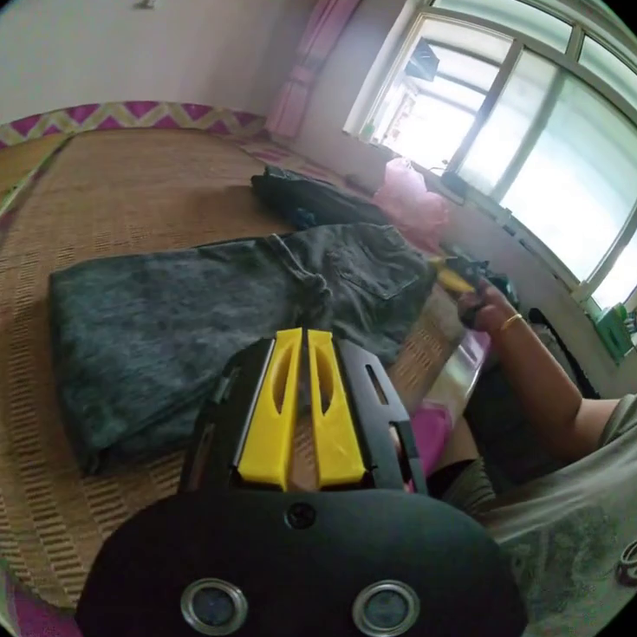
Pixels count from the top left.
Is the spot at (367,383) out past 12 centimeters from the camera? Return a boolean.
false
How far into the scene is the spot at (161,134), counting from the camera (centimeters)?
~95.8 centimeters
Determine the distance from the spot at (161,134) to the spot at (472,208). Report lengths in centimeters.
~168.2 centimeters
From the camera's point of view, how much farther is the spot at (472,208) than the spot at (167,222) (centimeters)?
~62.0 centimeters
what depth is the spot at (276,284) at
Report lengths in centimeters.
~36.0 centimeters
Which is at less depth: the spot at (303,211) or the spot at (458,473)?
the spot at (458,473)
